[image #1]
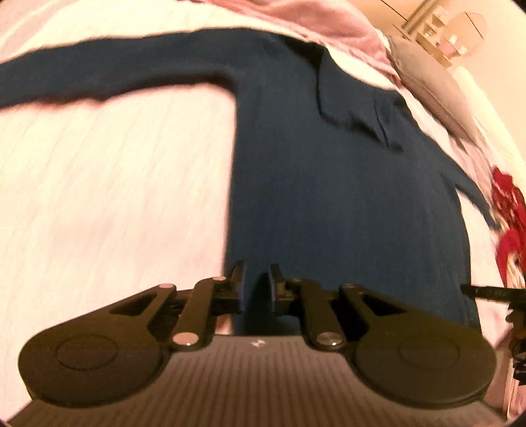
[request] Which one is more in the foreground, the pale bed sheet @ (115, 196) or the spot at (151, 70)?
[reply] The pale bed sheet @ (115, 196).
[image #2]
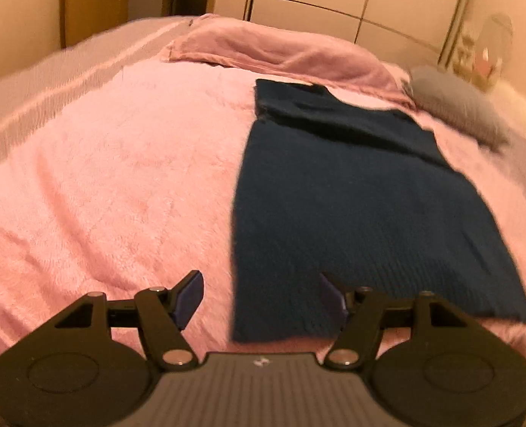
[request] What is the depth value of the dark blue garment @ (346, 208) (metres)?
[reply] 0.308 m.
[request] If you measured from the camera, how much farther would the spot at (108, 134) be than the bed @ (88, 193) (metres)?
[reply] 0.086 m.
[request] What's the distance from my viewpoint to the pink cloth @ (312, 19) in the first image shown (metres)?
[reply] 0.444 m.
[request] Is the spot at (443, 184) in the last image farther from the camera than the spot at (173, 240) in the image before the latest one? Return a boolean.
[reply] True
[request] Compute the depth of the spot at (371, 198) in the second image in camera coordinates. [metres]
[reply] 0.336 m.
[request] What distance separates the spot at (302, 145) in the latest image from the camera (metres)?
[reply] 0.412 m.
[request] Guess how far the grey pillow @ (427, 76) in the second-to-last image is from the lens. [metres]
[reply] 0.552 m.
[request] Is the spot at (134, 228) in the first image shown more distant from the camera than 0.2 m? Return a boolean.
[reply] False
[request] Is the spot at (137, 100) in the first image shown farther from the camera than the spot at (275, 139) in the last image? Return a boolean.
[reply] False
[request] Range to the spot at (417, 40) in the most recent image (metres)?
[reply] 1.703 m.
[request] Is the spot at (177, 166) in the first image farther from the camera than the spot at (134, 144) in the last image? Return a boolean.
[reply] False
